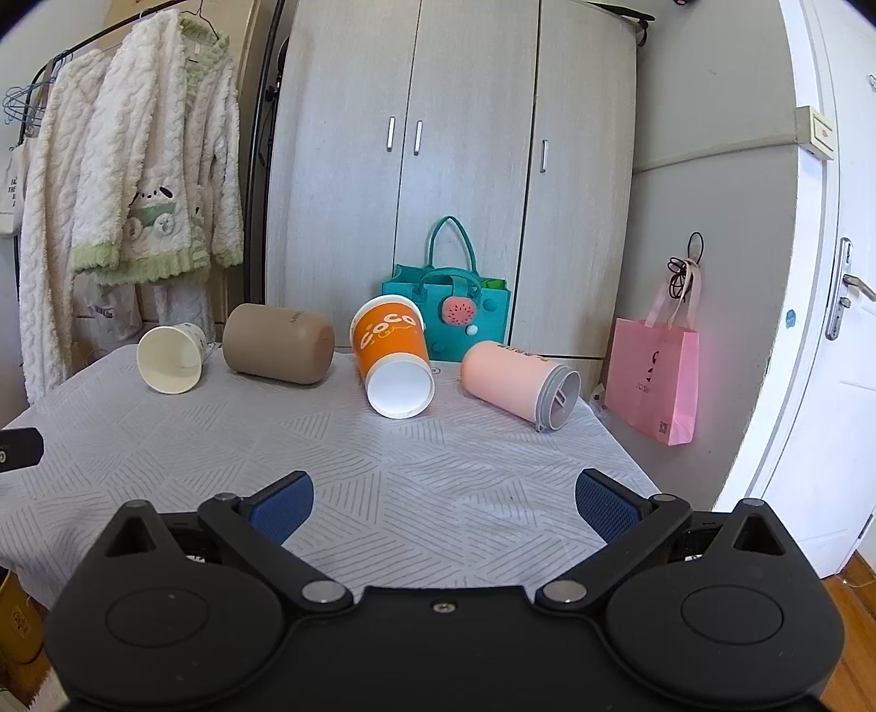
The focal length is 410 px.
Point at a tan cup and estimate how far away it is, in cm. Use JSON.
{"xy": [272, 342], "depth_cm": 37.3}
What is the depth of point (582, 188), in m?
1.070
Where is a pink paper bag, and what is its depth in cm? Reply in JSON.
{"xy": [652, 386], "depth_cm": 90.6}
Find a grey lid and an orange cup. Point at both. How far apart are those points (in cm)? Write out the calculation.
Grey lid: at (561, 389), depth ~ 36.2 cm
Orange cup: at (387, 339), depth ~ 36.7 cm
Gap in the image plane ~ 16.5 cm
Depth gap = 36.7 - 36.2 = 0.5 cm
Total distance = sqrt(gap in the image plane**2 + depth gap**2) = sqrt(16.5**2 + 0.5**2) = 16.5 cm
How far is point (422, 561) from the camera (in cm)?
20.4
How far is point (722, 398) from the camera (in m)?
0.732
